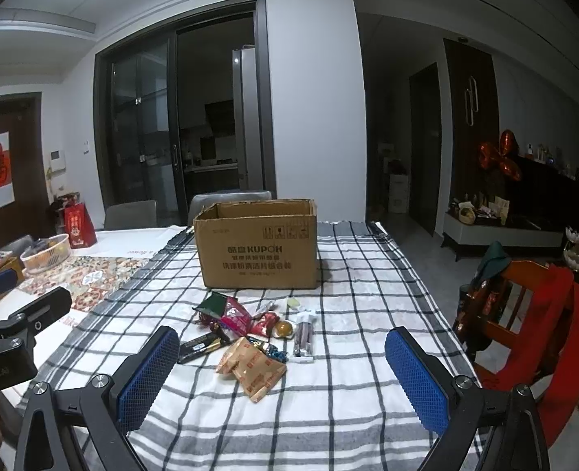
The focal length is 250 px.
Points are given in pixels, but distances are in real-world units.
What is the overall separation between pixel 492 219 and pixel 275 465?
2.646 metres

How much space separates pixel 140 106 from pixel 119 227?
122.9cm

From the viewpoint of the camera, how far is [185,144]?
12.406ft

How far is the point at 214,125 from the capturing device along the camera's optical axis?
3623 millimetres

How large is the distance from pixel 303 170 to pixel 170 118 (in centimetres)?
108.5

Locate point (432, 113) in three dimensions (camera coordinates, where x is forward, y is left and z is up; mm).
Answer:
(2393, -1701, 1474)

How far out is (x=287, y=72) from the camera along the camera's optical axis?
1356 mm

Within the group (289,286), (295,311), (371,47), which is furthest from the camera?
(371,47)

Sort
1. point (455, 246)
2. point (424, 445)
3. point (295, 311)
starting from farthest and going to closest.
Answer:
point (455, 246)
point (295, 311)
point (424, 445)

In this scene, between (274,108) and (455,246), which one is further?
(455,246)

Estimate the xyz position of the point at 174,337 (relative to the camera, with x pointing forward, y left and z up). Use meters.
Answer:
(0.098, 0.052, -0.045)

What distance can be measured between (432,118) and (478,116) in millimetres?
682

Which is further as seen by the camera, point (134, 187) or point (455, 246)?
point (455, 246)

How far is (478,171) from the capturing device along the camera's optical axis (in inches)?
79.52

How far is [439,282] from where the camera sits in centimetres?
172.8

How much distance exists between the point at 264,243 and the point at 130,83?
83.01 inches

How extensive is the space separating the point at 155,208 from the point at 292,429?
1034 millimetres

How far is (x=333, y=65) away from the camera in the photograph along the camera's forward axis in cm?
131.3

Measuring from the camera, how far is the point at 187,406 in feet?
0.780

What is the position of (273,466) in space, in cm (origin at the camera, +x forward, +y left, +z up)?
(17.1, 1.4, -22.9)

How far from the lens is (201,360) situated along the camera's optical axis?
31.9 cm

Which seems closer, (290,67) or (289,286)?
(289,286)

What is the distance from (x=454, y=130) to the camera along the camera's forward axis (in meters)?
1.962
